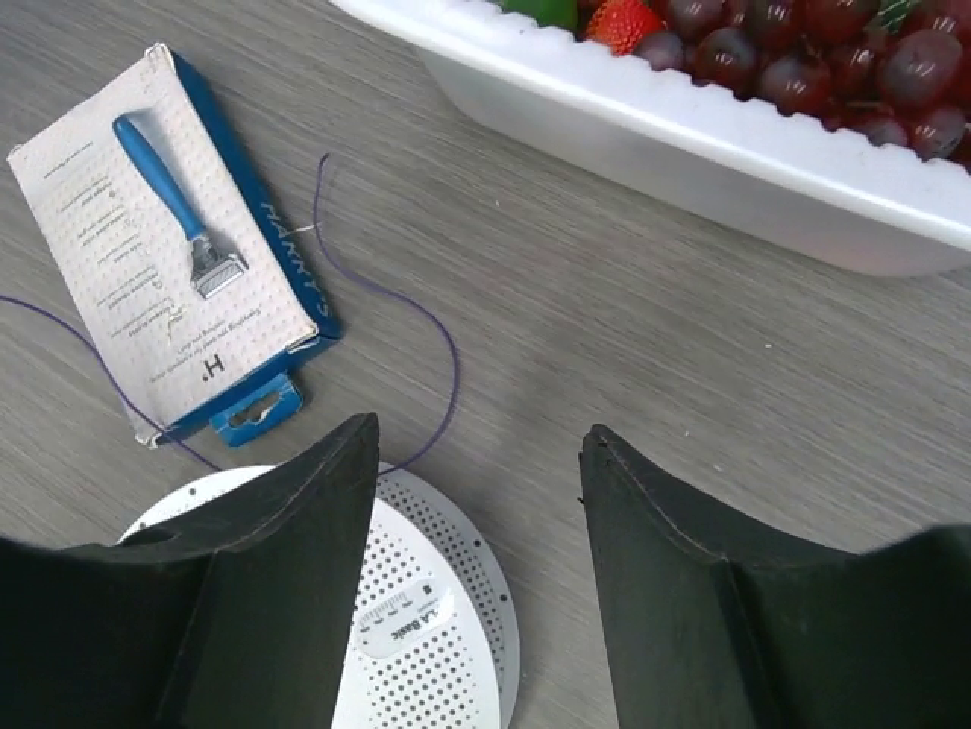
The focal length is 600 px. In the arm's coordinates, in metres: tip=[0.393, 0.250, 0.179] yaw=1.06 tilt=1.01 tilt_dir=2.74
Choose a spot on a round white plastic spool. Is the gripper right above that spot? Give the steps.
Round white plastic spool: pixel (433, 649)
Where the gripper would land: (537, 437)
Error right in the image ≈ -0.037 m
Error up in the image ≈ -0.086 m
Image right, in the arm's axes = (cos(yaw), sin(yaw)) = (cos(1.06), sin(1.06)) = (0.489, 0.872)
Image up, in the arm's axes = (-sin(yaw), cos(yaw)) = (-0.872, 0.489)
Move = error right * image right + error up * image up = -0.037 * (0.489, 0.872) + (-0.086) * (-0.872, 0.489) = (0.057, -0.074) m
New position = tip + move = (0.393, 0.250) + (0.057, -0.074) = (0.450, 0.176) m
Distance to move = sqrt(0.057^2 + (-0.074)^2) = 0.093 m
Lined up (within 0.02 m)? 0.093 >= 0.02, so no
